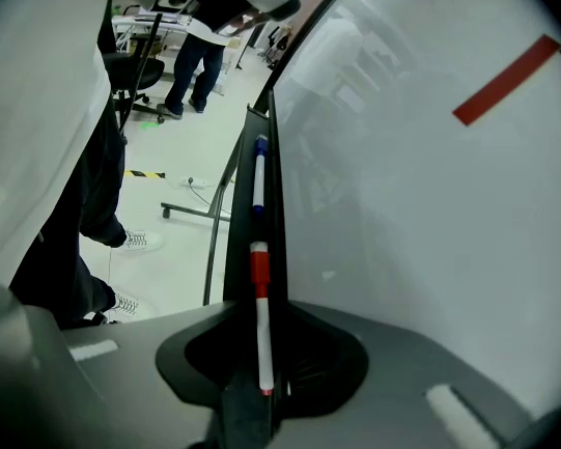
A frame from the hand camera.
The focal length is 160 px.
Q: If I'm looking through this camera, how far away is the surface at x=357, y=175? A rough figure will do. Tell me briefly.
A: 9 centimeters or so.
Q: The surface at x=278, y=208 and the surface at x=194, y=142: which is further from the camera? Tell me briefly.
A: The surface at x=194, y=142, it's more distant.
Q: For the surface at x=231, y=167 and the surface at x=270, y=151, which is farther from the camera? Tell me briefly.
A: The surface at x=231, y=167.
Q: Between the surface at x=357, y=175 and the surface at x=278, y=208, what's the distance? A rough figure will do. Tell me briefly.
A: About 8 centimeters apart.
Q: Which would the camera see as farther away: the surface at x=292, y=147 or the surface at x=343, y=147? Tell me briefly.
A: Farther: the surface at x=292, y=147
